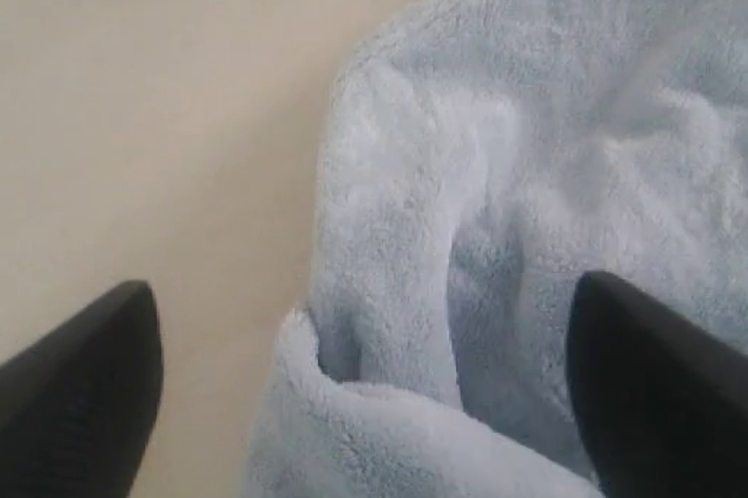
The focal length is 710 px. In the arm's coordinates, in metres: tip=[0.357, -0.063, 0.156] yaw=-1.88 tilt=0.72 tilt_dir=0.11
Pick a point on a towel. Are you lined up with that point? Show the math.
Towel: at (606, 100)
Going straight down, the gripper lands at: (497, 374)
Gap right in the image ≈ 0.041 m
Gap up in the image ≈ 0.100 m
Image right, in the arm's axes = (cos(yaw), sin(yaw)) = (cos(-1.88), sin(-1.88)) = (-0.304, -0.953)
Image up, in the arm's axes = (-sin(yaw), cos(yaw)) = (0.953, -0.304)
Move = gap right × image right + gap up × image up = 0.041 × (-0.304, -0.953) + 0.100 × (0.953, -0.304) = (0.083, -0.069) m
Goal = tip + move = (0.357, -0.063) + (0.083, -0.069) = (0.440, -0.132) m
Length of the move = √(0.083² + (-0.069)²) = 0.108 m
Lined up (within 0.02 m)? 0.108 ≥ 0.02, so no
